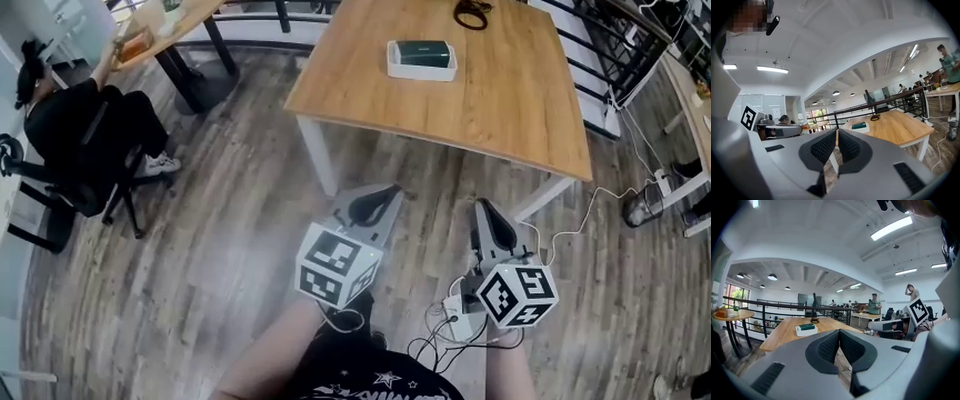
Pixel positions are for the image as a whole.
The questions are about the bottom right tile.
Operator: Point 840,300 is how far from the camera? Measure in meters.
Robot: roughly 7.057 meters
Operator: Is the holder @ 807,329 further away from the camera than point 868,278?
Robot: no
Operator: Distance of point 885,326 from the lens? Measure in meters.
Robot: roughly 0.120 meters
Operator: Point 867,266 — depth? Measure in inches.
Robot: roughly 115.5 inches
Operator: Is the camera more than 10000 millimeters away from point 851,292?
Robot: no
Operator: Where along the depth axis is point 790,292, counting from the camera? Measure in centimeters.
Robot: roughly 520.2 centimeters
